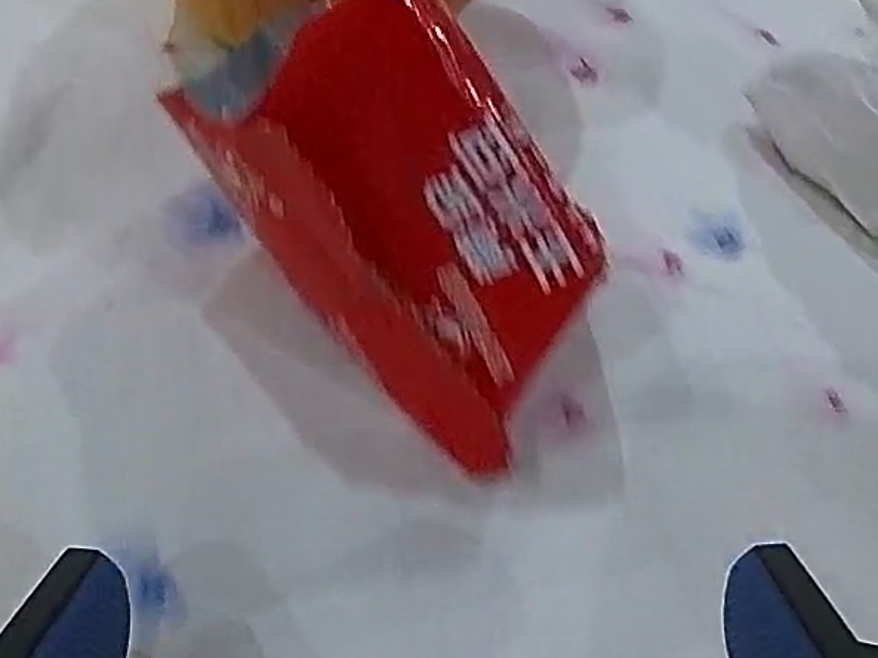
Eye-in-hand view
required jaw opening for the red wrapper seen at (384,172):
6.4 centimeters.
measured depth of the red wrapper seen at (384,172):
13.1 centimeters.
